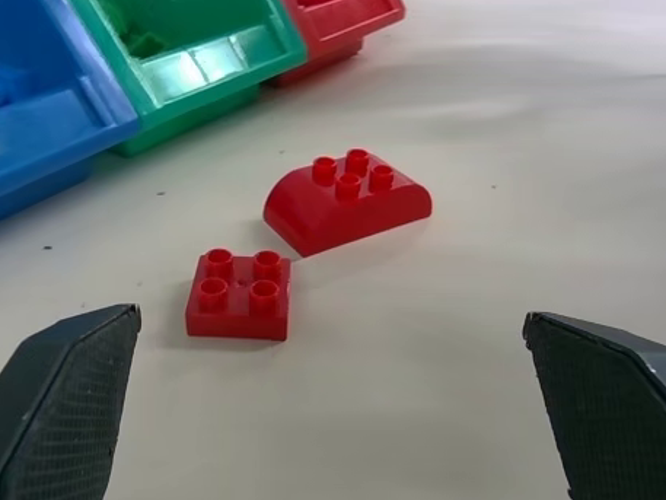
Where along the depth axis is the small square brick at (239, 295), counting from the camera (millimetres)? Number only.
180

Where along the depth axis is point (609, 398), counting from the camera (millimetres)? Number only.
79

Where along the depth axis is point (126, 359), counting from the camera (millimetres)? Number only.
91

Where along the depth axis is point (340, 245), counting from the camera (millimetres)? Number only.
224

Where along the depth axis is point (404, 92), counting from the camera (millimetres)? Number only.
364

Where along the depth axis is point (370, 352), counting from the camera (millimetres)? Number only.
177

